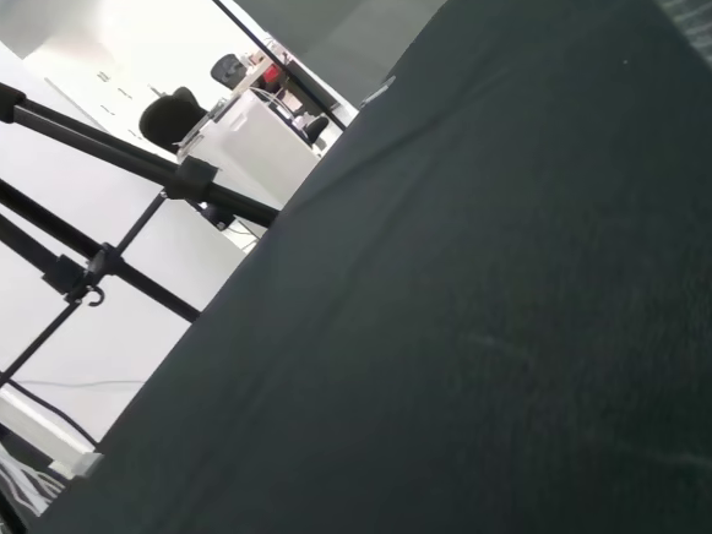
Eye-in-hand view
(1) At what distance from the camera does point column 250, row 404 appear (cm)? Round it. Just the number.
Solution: 37
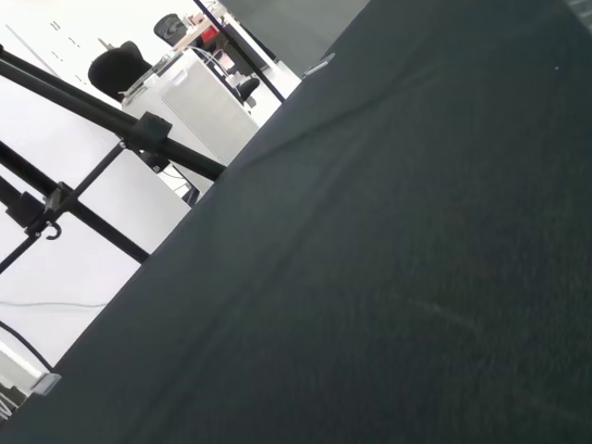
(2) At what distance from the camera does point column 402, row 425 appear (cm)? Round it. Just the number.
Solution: 21
